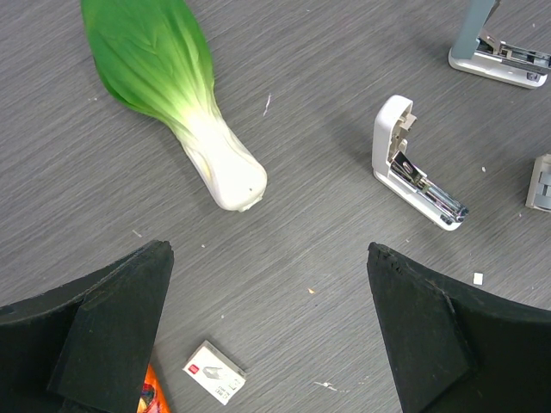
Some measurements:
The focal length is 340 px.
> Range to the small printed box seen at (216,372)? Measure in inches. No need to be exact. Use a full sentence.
The small printed box seen at (216,372) sits 12 inches from the camera.
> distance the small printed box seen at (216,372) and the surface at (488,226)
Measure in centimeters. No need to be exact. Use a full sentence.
The actual distance between the small printed box seen at (216,372) and the surface at (488,226) is close to 31 centimeters.
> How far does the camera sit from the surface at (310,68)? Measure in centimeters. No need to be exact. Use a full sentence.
The range from the camera to the surface at (310,68) is 36 centimeters.
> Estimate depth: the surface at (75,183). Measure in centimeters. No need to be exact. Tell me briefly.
The surface at (75,183) sits 34 centimeters from the camera.
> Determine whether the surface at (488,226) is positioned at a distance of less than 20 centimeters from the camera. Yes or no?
no
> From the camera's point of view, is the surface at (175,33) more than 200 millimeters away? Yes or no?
yes
